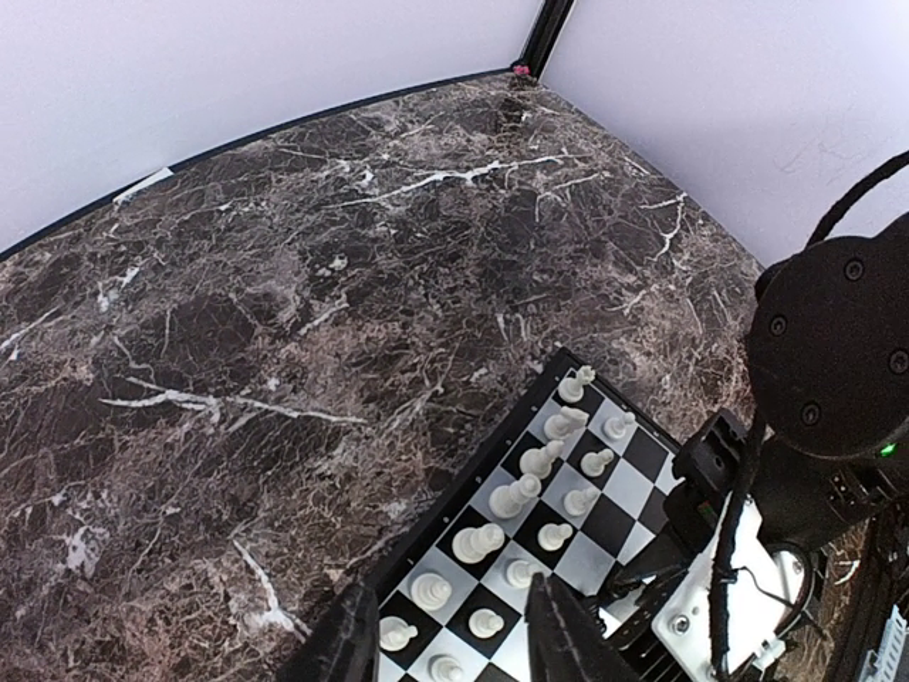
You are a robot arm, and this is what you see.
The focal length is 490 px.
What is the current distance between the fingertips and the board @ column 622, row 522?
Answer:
22.7 cm
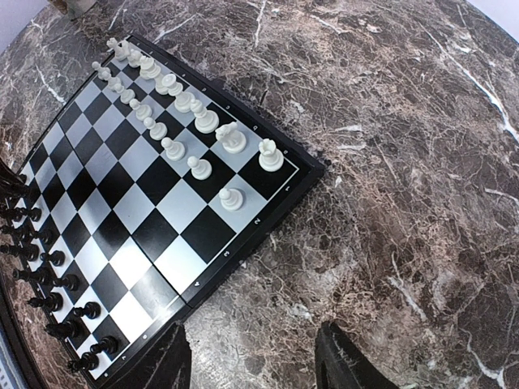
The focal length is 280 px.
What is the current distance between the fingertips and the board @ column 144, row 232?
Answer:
14.6 cm
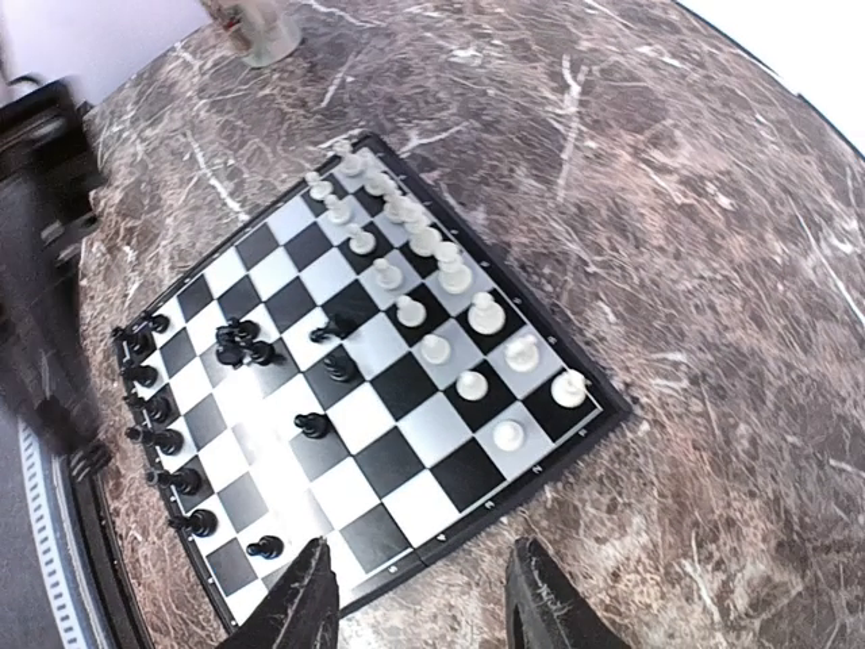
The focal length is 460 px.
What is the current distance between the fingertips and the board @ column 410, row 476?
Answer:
15.9 cm
